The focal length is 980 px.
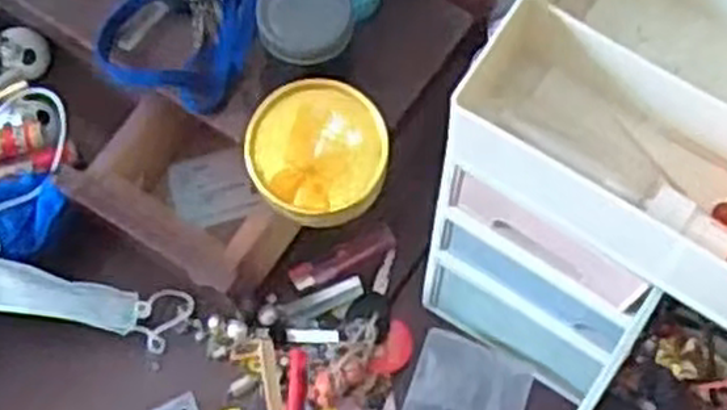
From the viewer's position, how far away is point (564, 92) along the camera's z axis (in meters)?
0.43

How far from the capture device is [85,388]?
647 millimetres

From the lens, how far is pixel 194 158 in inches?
27.30

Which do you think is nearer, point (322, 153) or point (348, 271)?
point (322, 153)

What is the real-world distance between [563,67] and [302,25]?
0.632 ft

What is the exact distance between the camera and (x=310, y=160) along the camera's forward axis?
1.877 feet

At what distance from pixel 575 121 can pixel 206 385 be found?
35.0cm

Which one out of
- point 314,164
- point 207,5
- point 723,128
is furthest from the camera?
point 207,5

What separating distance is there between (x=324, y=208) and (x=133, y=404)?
0.20 m

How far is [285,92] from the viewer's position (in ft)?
1.90

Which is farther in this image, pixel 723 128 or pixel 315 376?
pixel 315 376

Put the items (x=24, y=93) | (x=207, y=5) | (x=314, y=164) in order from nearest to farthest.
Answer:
(x=314, y=164)
(x=207, y=5)
(x=24, y=93)

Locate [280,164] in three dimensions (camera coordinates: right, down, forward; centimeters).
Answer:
(-4.9, -2.3, 57.3)

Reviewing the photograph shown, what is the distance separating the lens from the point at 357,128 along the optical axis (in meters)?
0.58

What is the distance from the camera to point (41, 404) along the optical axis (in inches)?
25.45

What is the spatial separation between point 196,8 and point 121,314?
0.673 feet

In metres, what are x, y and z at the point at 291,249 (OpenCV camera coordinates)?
(-0.049, 0.030, 0.678)

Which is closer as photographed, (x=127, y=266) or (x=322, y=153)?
(x=322, y=153)

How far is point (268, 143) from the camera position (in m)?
0.57

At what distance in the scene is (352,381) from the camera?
24.33 inches

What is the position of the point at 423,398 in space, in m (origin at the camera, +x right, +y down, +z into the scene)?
(0.037, 0.121, 0.609)

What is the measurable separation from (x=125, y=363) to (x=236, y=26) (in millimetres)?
233

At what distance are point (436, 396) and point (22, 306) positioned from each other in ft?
0.89
